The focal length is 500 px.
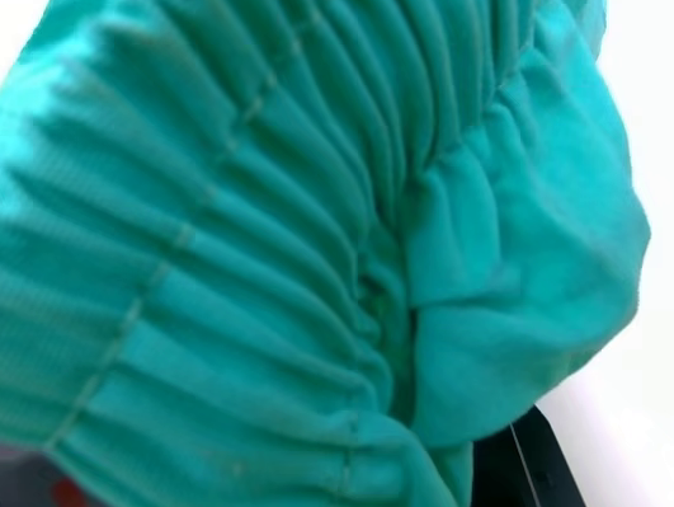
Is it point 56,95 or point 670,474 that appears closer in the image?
point 56,95

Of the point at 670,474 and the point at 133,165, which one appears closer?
the point at 133,165

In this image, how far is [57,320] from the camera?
7.6 cm

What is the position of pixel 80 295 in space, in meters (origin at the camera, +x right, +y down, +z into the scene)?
(-0.039, 0.006, 0.078)

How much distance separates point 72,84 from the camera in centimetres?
6.9

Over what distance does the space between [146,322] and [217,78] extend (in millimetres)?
39

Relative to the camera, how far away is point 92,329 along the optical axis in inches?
3.07

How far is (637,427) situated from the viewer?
202 millimetres

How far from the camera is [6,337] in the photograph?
0.072m

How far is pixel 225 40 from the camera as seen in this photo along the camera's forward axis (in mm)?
78

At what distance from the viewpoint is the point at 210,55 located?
0.078 m

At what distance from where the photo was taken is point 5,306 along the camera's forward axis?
0.073m

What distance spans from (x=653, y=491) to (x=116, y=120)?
0.764 feet

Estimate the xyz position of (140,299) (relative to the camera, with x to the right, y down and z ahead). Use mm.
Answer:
(-31, 7, 80)
